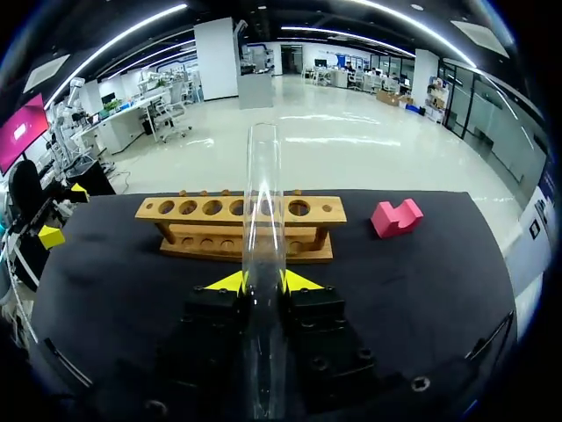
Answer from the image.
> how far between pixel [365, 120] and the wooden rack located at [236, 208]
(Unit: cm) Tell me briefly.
Taking depth into account, pixel [365, 120] and the wooden rack located at [236, 208] are 363cm apart.
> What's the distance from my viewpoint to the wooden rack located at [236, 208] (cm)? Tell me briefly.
The distance from the camera to the wooden rack located at [236, 208] is 19cm.
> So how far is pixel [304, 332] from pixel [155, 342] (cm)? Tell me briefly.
distance from pixel [304, 332] to pixel [155, 342] is roughly 21cm
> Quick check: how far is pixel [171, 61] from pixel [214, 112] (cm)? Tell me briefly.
A string stretched from pixel [171, 61] to pixel [214, 112] would measure 312cm.
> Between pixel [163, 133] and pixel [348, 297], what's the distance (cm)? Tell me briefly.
The direct distance between pixel [163, 133] and pixel [348, 297] works out to 339cm.
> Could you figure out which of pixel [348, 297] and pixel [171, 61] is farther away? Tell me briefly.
Of pixel [348, 297] and pixel [171, 61], the more remote from the camera is pixel [171, 61].
